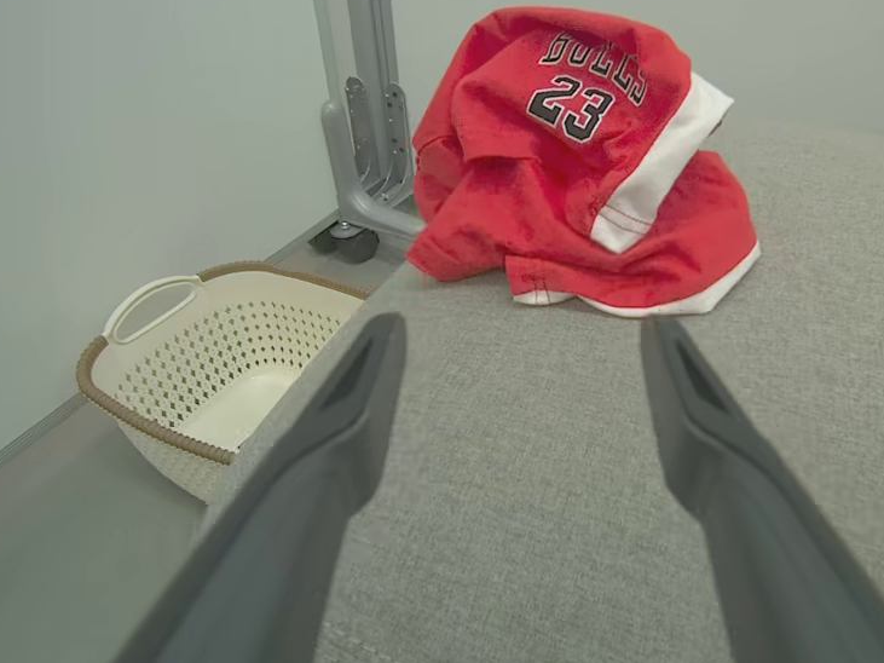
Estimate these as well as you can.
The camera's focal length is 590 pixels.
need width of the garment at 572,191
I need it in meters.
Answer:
Around 0.169 m.
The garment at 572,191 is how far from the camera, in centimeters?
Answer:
Around 29.3 cm.
